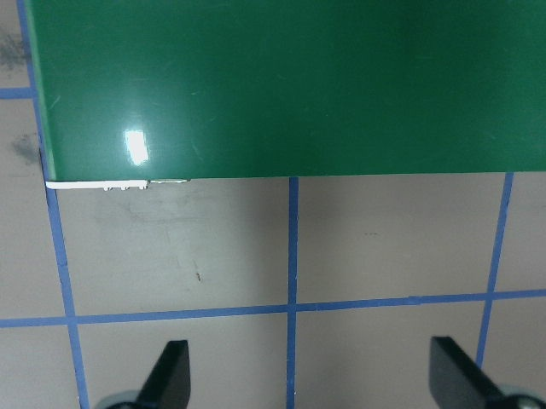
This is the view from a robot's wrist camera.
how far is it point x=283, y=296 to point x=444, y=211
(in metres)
0.204
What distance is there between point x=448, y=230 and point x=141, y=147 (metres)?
0.339
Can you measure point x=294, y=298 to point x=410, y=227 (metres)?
0.153
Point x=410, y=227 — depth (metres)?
0.442
